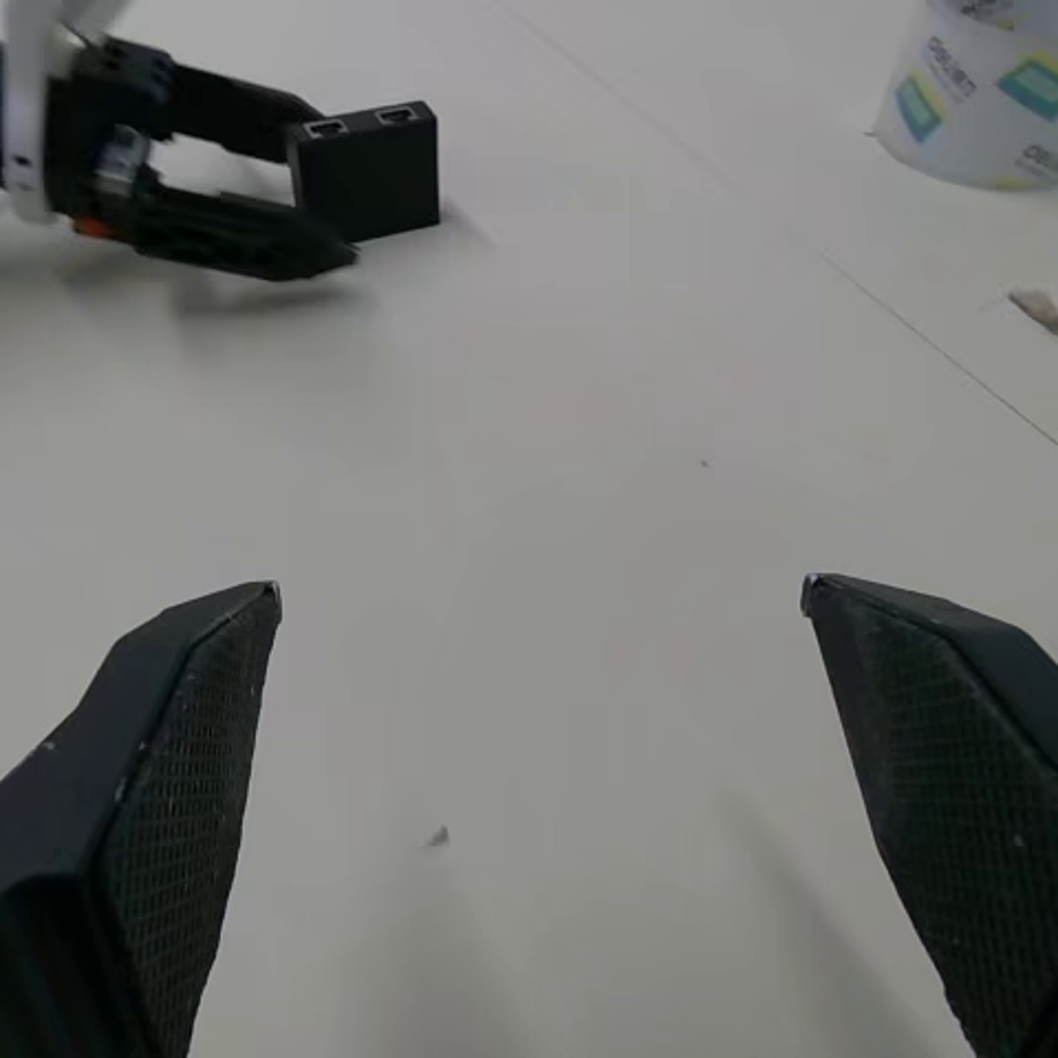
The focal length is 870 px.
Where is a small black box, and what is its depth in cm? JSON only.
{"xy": [362, 166], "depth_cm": 30.0}
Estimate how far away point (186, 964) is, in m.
0.071
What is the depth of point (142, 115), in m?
0.272
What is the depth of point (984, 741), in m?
0.069
